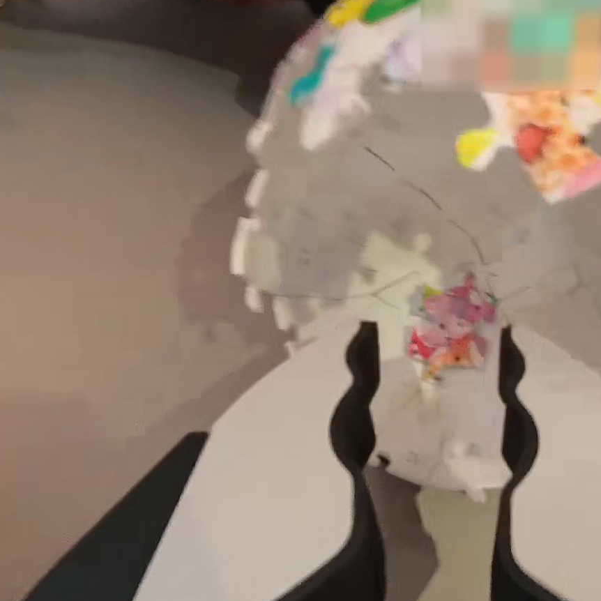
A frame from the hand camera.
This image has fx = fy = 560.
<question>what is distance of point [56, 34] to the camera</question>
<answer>237 mm</answer>
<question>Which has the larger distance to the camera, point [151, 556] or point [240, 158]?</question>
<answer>Point [240, 158]</answer>
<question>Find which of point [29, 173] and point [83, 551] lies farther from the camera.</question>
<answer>Point [29, 173]</answer>
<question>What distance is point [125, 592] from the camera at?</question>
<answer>70 mm</answer>
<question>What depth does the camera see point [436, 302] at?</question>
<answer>132 mm</answer>
